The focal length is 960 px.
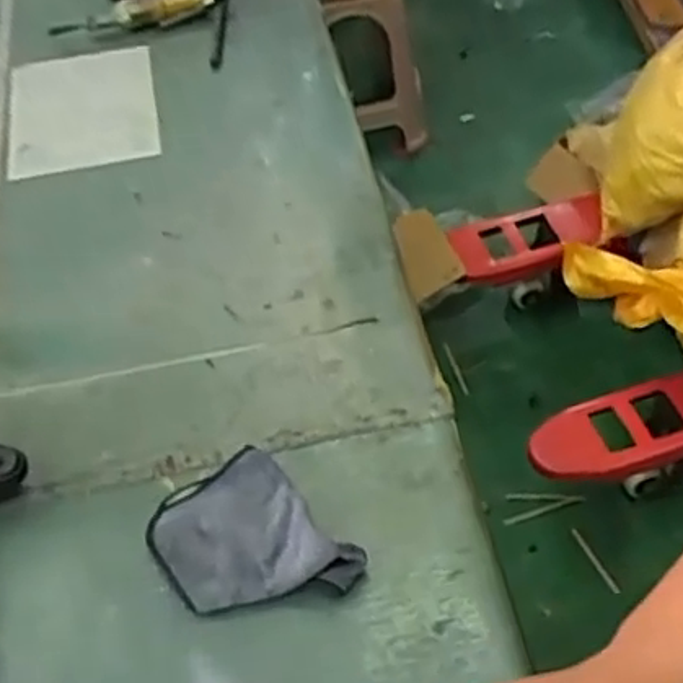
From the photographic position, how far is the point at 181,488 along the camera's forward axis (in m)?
0.969

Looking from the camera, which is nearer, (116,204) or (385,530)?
(385,530)

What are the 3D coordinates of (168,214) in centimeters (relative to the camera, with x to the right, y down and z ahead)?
(-21.4, -15.7, 124.9)

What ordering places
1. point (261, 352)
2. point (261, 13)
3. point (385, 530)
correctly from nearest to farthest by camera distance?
point (385, 530)
point (261, 352)
point (261, 13)

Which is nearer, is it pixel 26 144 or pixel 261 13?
pixel 26 144

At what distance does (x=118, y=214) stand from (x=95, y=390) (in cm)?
29.3

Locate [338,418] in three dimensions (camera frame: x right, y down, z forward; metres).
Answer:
(-0.003, 0.081, 1.010)

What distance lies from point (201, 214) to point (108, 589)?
52.9 centimetres

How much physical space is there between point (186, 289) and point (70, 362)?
153 millimetres

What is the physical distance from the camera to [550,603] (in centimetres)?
152.3

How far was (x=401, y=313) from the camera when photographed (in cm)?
111.4

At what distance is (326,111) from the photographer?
1.420 metres

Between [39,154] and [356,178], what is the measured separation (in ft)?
1.400

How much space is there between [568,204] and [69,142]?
1075 millimetres

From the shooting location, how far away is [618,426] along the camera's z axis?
1605 mm

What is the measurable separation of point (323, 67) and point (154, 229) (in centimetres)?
42.4

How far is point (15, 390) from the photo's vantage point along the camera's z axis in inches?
42.12

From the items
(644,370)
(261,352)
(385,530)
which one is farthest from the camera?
(644,370)

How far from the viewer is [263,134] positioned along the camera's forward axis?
141.9cm

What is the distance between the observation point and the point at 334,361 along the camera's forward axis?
1.060 metres

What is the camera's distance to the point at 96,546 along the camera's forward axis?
0.940m

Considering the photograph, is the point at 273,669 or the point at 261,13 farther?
the point at 261,13

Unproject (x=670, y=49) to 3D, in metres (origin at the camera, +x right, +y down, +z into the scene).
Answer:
(0.552, -0.487, 1.623)
